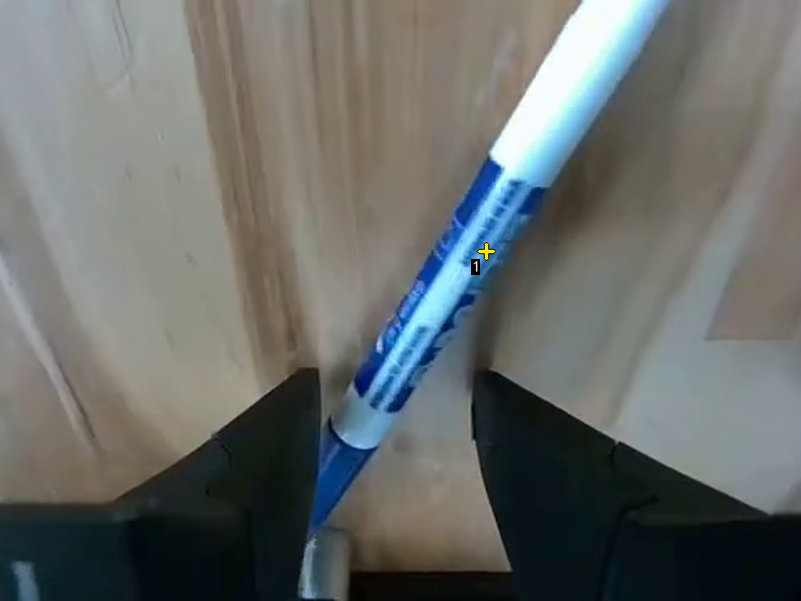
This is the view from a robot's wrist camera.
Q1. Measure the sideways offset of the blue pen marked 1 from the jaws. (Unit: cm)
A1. 1 cm right

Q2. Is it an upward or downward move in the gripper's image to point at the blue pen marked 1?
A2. up

